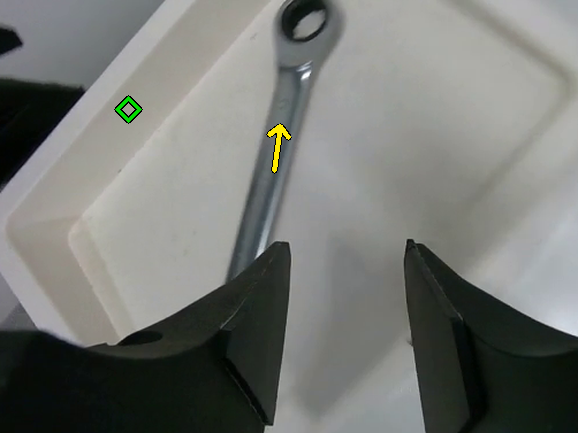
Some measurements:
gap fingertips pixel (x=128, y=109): 166 mm.
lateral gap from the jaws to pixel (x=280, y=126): Left 35 mm.
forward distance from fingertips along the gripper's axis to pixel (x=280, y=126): 98 mm.
